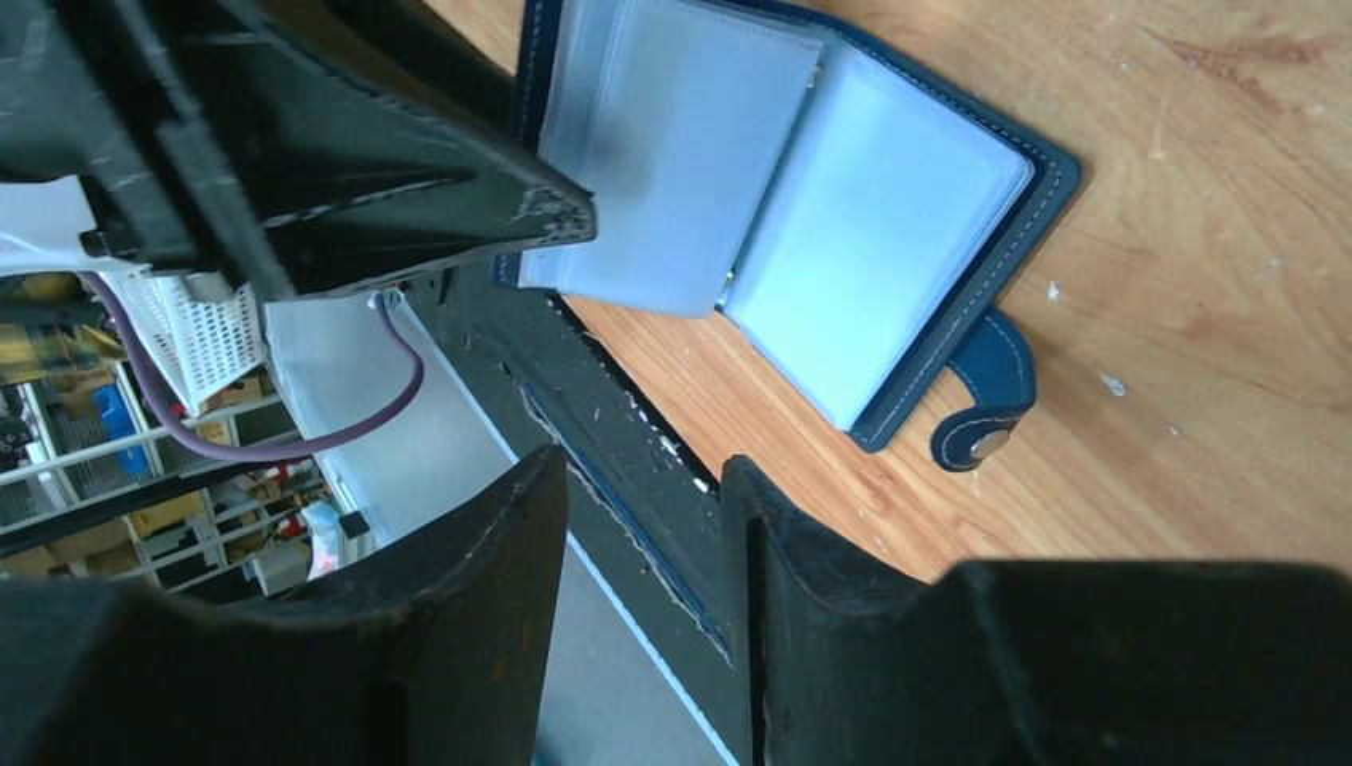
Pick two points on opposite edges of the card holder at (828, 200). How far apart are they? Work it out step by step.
Real size ≈ 13.4 cm
Edges: (519, 82), (993, 299)
Apparent size = √((993 - 519)² + (299 - 82)²) = 521 px
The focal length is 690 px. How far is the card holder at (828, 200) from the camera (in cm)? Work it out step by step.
Depth = focal length · real size / apparent size = 690 · 13.4 / 521 = 17.7 cm
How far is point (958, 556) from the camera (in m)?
0.210
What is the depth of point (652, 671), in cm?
37.2
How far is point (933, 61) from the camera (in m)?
0.171
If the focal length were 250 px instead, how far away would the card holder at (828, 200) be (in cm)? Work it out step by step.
Depth = focal length · real size / apparent size = 250 · 13.4 / 521 = 6.4 cm
